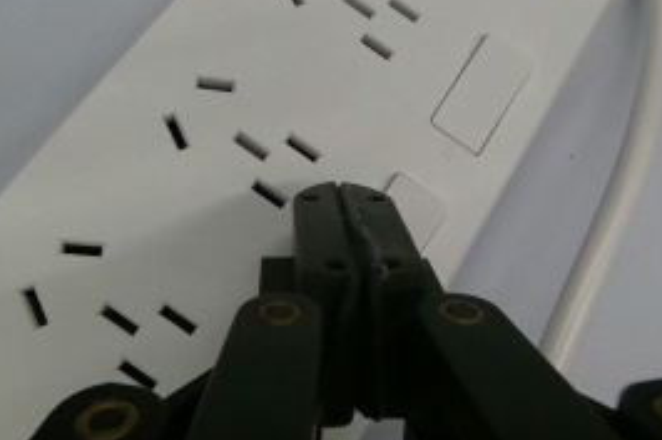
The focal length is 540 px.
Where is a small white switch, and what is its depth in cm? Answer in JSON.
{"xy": [419, 202], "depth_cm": 11.8}
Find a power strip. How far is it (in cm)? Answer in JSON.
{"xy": [148, 177], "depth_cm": 11.0}
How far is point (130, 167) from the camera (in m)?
0.11
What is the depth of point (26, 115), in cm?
13.3
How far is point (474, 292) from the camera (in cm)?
14.1
